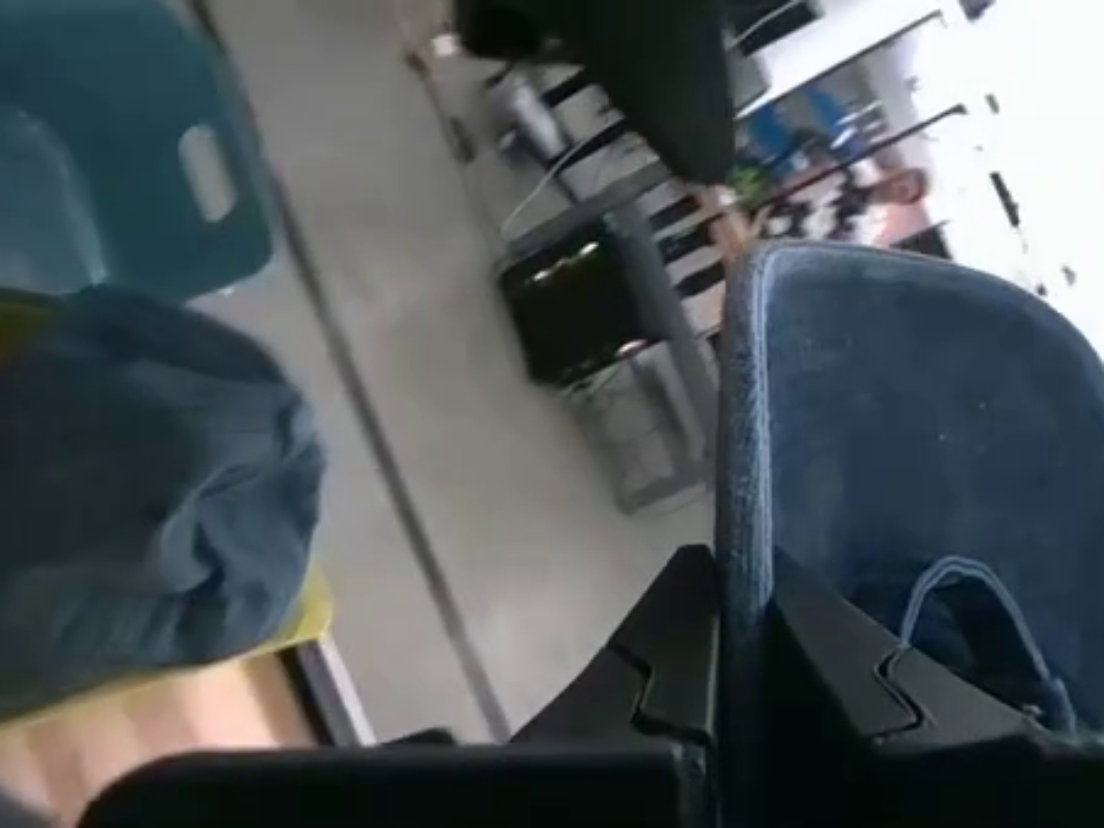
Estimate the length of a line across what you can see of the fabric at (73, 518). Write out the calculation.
Real span ~ 14.1 cm
Endpoints: (28, 351), (117, 676)
Span in pixels = sqrt((117 - 28)**2 + (676 - 351)**2) = 337 px
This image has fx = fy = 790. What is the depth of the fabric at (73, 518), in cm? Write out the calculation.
Depth = focal length * real span / span in pixels = 790 * 14.1 / 337 = 33.1 cm
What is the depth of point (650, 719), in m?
0.06
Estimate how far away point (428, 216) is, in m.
2.81
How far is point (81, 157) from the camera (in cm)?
47.6
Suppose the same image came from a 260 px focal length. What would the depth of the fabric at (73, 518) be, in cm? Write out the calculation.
Depth = focal length * real span / span in pixels = 260 * 14.1 / 337 = 10.9 cm
